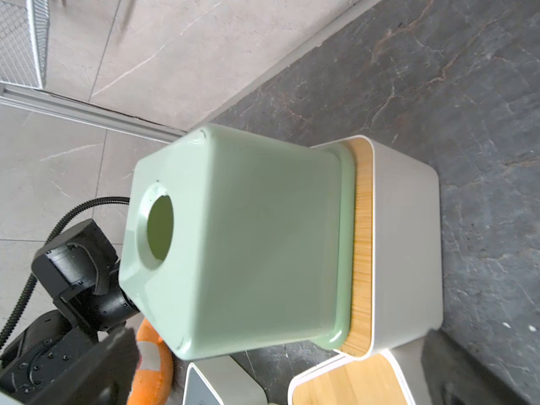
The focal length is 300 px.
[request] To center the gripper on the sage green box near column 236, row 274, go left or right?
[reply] Left.
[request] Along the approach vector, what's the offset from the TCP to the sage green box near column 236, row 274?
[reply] Around 1.0in.
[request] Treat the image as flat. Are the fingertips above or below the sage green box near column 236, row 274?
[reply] Below.
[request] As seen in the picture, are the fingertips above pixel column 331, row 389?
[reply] Yes.
